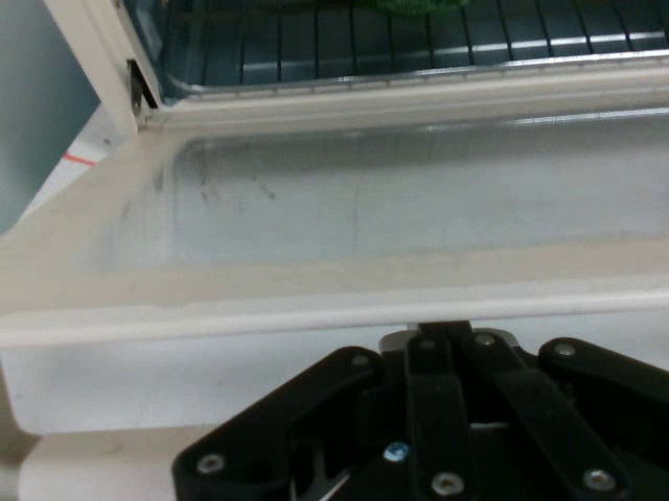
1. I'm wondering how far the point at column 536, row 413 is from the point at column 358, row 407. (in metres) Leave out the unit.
0.040
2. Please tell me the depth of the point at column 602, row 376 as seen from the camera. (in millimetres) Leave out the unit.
134
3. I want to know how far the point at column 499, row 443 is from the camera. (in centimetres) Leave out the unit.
11.5
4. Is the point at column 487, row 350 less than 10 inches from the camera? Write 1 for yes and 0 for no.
1
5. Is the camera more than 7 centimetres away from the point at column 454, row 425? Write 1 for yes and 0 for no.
1
